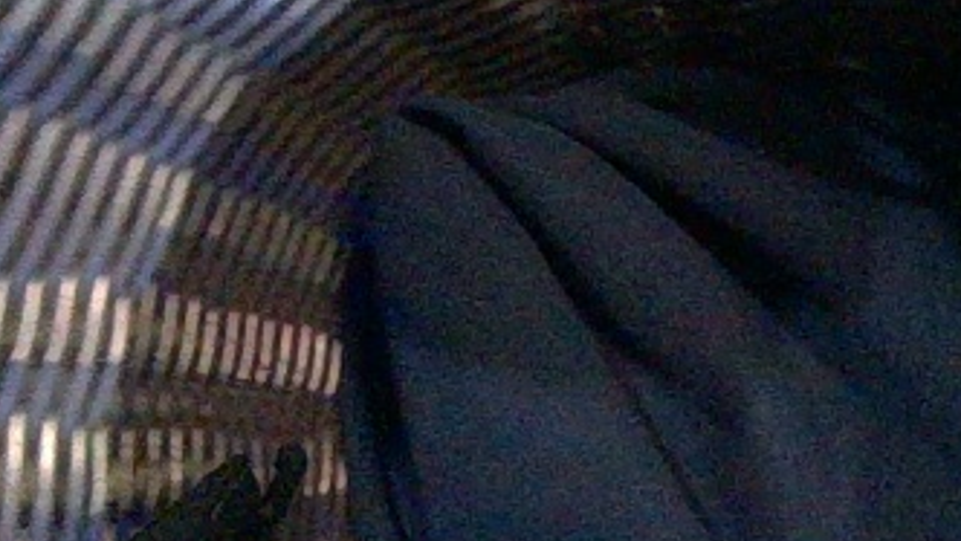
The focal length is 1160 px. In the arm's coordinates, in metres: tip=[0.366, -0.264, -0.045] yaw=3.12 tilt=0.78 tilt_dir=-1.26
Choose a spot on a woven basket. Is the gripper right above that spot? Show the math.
Woven basket: at (13, 91)
Where the gripper would land: (877, 472)
Offset right in the picture ≈ -0.132 m
Offset up in the picture ≈ 0.062 m
Picture right, in the arm's axes = (cos(yaw), sin(yaw)) = (cos(3.12), sin(3.12)) = (-1.000, 0.022)
Picture up, in the arm's axes = (-sin(yaw), cos(yaw)) = (-0.022, -1.000)
Move = offset right × picture right + offset up × picture up = -0.132 × (-1.000, 0.022) + 0.062 × (-0.022, -1.000) = (0.131, -0.065) m
New position = tip + move = (0.366, -0.264) + (0.131, -0.065) = (0.497, -0.329) m
Distance to move = √(0.131² + (-0.065)²) = 0.146 m
Lined up (within 0.02 m)? 0.146 ≥ 0.02, so no
